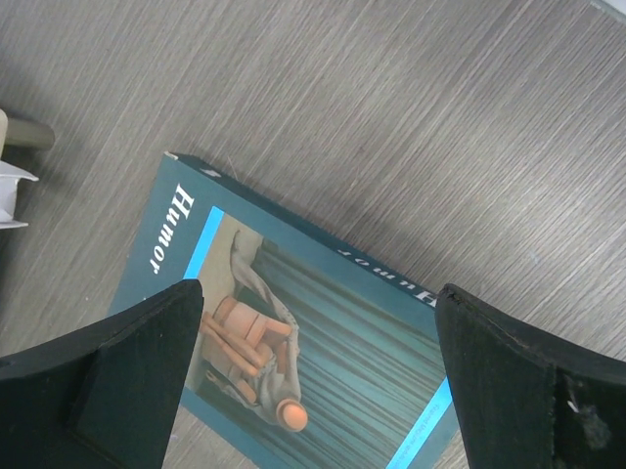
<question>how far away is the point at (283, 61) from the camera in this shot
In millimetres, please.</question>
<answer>322 mm.</answer>
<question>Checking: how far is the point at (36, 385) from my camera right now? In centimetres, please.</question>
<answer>6.6 cm.</answer>
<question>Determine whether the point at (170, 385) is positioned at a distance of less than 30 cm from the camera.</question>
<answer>Yep.</answer>
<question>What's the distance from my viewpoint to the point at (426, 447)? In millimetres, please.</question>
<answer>268 mm.</answer>
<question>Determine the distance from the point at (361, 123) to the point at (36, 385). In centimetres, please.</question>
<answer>27.4 cm.</answer>
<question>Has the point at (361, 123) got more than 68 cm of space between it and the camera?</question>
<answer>Nope.</answer>
